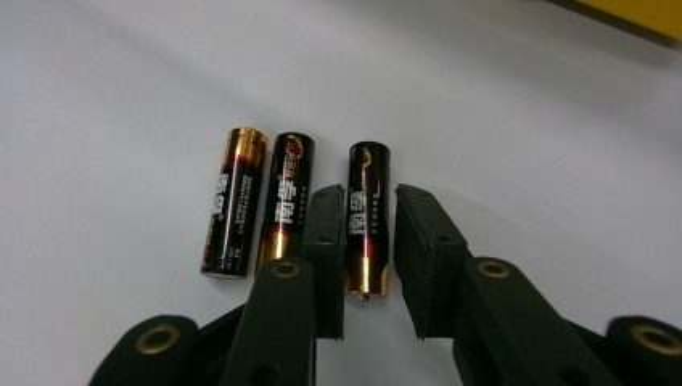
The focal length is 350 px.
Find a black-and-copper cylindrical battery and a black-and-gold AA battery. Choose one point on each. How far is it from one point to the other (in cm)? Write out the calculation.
Black-and-copper cylindrical battery: at (295, 145), depth ≈ 11.5 cm
Black-and-gold AA battery: at (235, 201), depth ≈ 10.9 cm
Gap in the image plane ≈ 2.6 cm
Depth gap = 11.5 - 10.9 = 0.6 cm
Total distance = √(gap in the image plane² + depth gap²) = √(2.6² + 0.6²) = 2.7 cm
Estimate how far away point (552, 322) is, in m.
0.06
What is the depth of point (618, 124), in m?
0.13
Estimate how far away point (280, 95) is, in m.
0.14
